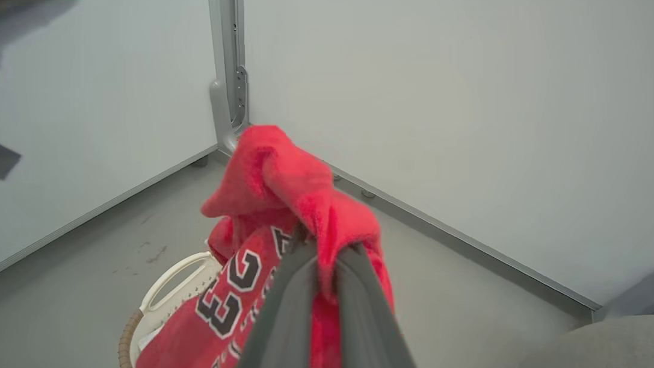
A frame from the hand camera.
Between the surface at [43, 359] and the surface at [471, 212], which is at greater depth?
the surface at [471, 212]
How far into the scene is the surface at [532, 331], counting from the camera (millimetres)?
600 mm
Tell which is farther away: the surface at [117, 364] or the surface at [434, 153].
the surface at [434, 153]
